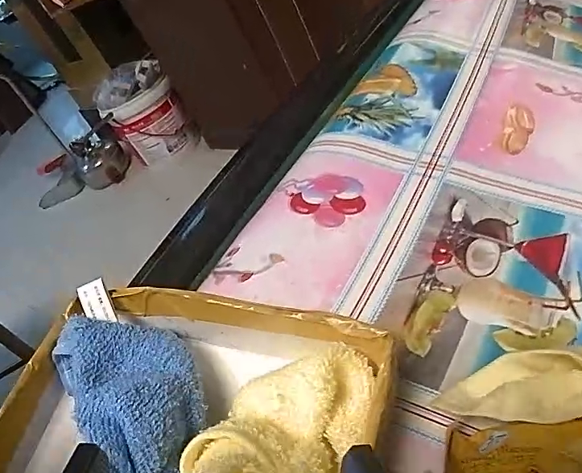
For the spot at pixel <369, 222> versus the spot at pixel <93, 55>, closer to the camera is the spot at pixel <369, 222>.
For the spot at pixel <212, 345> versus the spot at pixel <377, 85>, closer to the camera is the spot at pixel <212, 345>.
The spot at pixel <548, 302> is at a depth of 21.7 cm.
